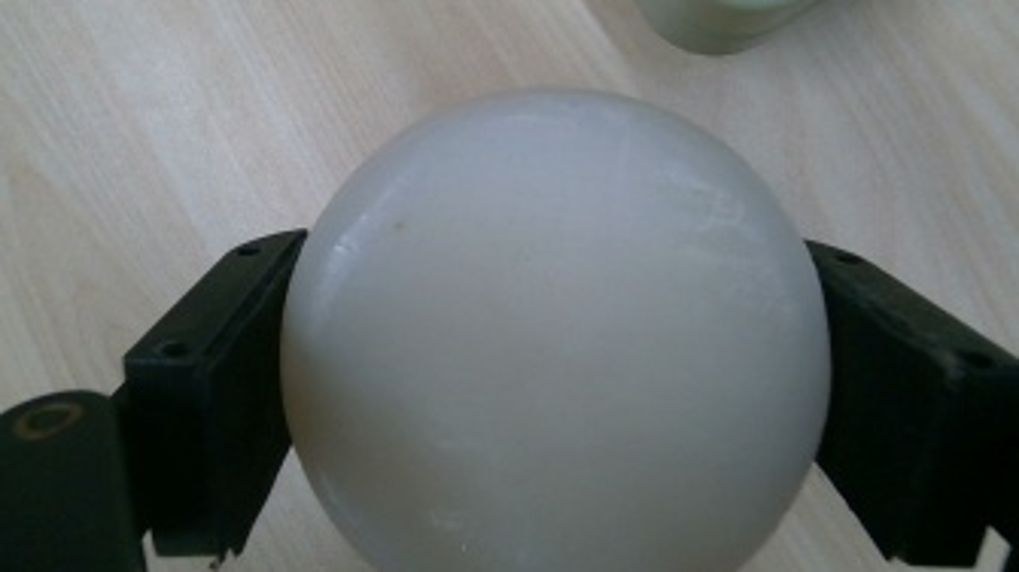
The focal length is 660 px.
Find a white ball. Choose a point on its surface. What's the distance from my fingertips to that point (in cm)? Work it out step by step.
Where the fingertips would meet: at (522, 260), depth ≈ 11.2 cm
White ball: at (558, 345), depth ≈ 7.2 cm
Ahead = object depth - fingertip depth = 7.2 - 11.2 = -4.0 cm
Right of the fingertips ≈ 0.1 cm
Down from the fingertips ≈ 0.7 cm
Straight-line distance = √(ahead² + right² + down²) = √((-4.0)² + 0.1² + 0.7²) = 4.1 cm
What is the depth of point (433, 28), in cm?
16.9
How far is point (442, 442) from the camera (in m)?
0.075
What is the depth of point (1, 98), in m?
0.179
